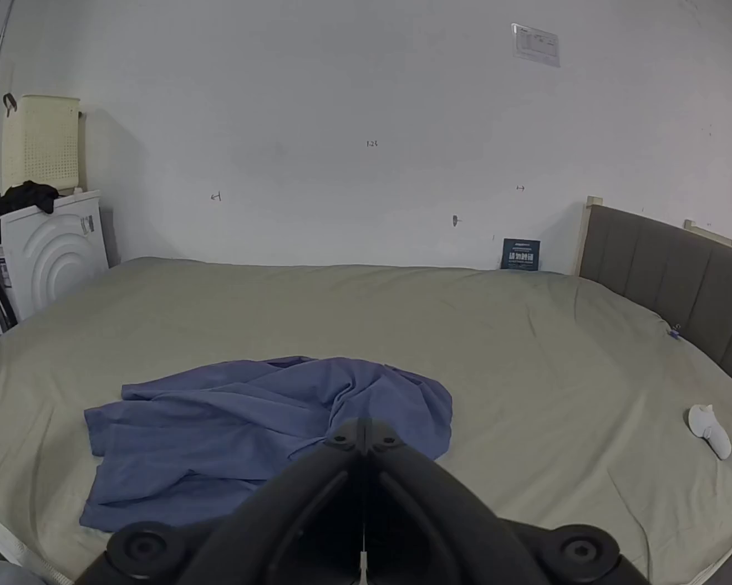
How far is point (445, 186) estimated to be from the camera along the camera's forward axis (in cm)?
114.5

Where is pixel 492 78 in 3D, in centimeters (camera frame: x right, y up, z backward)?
(49.0, 82.8, -97.7)

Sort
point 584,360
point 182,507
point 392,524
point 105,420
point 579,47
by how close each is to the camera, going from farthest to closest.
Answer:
point 579,47 > point 584,360 > point 105,420 > point 182,507 > point 392,524

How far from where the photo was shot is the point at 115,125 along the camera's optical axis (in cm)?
104.0

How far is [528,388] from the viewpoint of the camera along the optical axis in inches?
20.10

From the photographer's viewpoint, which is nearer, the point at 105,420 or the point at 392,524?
the point at 392,524

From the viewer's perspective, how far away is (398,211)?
118.4cm

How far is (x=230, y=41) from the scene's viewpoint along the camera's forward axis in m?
0.93

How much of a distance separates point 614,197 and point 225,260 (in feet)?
5.84

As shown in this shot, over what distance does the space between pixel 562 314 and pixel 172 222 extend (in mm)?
1526

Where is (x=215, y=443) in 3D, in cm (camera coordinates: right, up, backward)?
(-21.1, -21.4, -38.1)

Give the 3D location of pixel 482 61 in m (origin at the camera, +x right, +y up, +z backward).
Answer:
(0.452, 0.894, -0.952)

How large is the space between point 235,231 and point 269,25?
87.2cm

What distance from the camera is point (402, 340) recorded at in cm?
67.0

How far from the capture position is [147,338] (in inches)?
24.05

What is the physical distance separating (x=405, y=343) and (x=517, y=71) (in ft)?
3.78

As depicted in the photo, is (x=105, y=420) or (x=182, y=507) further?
(x=105, y=420)

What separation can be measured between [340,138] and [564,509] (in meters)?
1.22

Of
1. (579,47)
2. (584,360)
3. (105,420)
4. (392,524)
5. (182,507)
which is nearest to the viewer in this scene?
(392,524)

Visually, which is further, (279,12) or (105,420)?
(279,12)

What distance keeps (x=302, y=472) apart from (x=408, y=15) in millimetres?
1391

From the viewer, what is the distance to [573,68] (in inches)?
36.16

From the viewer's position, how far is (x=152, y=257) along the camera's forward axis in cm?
119.6
